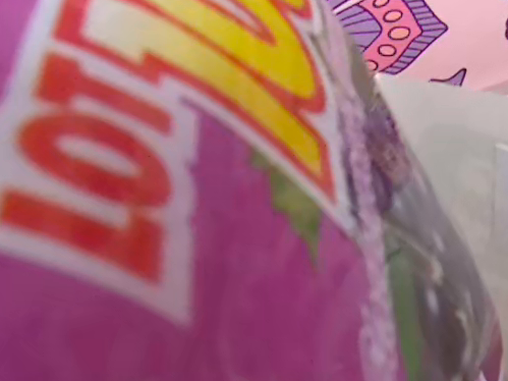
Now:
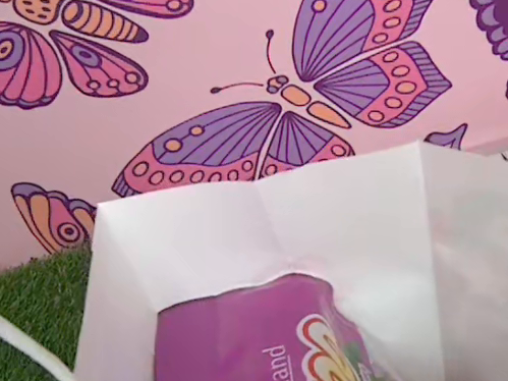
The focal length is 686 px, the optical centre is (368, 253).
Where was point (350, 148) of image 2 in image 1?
hidden
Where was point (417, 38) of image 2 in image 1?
out of view
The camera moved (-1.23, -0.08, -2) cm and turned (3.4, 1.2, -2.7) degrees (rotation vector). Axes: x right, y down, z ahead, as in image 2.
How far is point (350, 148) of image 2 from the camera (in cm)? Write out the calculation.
Same point in image 1: hidden, so can't triangulate
Depth ≈ 62.6 cm
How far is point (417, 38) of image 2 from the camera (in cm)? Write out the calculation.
Same point in image 1: out of view, so can't triangulate
Depth ≈ 57.0 cm
